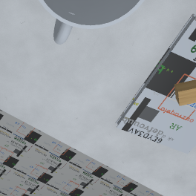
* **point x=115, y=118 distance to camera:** 0.454 m.
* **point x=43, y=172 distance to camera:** 1.458 m.
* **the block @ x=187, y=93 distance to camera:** 0.403 m.
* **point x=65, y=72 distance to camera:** 0.405 m.
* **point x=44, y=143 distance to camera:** 1.357 m.
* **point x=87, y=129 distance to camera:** 0.462 m.
